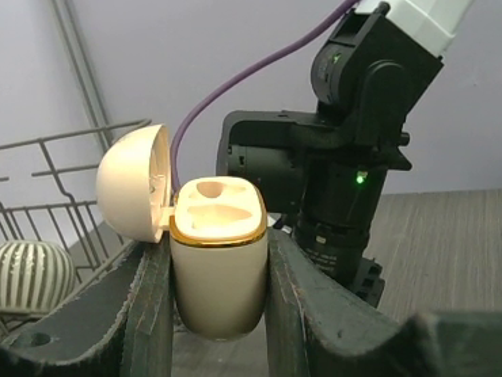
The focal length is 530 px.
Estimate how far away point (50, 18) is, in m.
0.94
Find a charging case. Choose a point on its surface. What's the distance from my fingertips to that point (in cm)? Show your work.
Where the fingertips would meet: at (221, 239), depth ≈ 14.9 cm
Charging case: at (215, 221), depth ≈ 11.9 cm
Ahead = object depth - fingertip depth = 11.9 - 14.9 = -3.0 cm
Right of the fingertips ≈ -0.1 cm
Down from the fingertips ≈ -0.8 cm
Total distance = √(ahead² + right² + down²) = √((-3.0)² + (-0.1)² + (-0.8)²) = 3.1 cm
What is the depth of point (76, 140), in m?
0.98
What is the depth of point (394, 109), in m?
0.34
